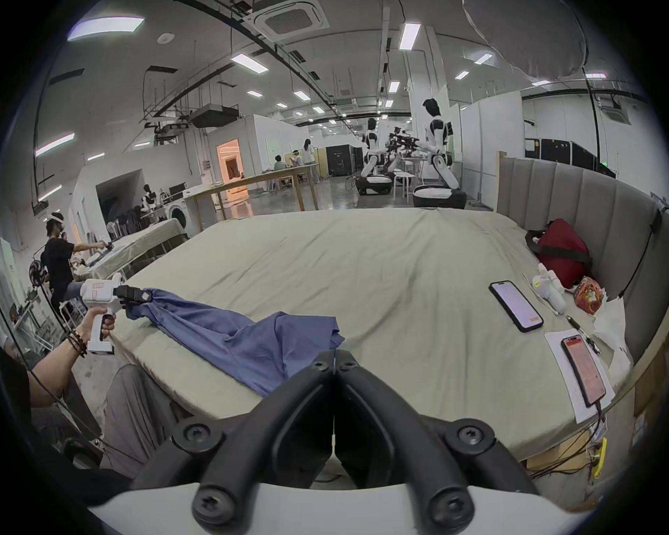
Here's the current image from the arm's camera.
[INFO] d(the green-sheeted bed at pixel (380, 275), the blue shirt at pixel (239, 343)): 14.3 in
[INFO] d(the spot at pixel (259, 230), the spot at pixel (287, 108)): 343.5 in
[INFO] d(the spot at pixel (238, 290), the spot at pixel (500, 313)): 25.8 in
[INFO] d(the spot at pixel (460, 354), the spot at pixel (323, 128)): 354.9 in
